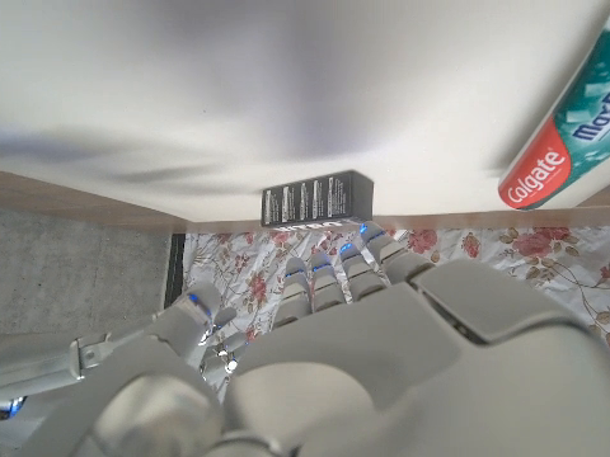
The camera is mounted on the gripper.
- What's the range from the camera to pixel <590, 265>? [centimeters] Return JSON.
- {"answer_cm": 48.6}
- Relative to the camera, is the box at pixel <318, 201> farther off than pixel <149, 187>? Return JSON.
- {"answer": false}
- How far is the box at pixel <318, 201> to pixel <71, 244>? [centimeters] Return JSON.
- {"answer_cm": 80.3}
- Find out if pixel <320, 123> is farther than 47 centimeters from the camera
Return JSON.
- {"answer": false}
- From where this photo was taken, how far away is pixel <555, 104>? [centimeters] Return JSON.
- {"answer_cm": 14.0}
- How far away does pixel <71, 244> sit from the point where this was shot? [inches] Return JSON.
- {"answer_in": 31.0}
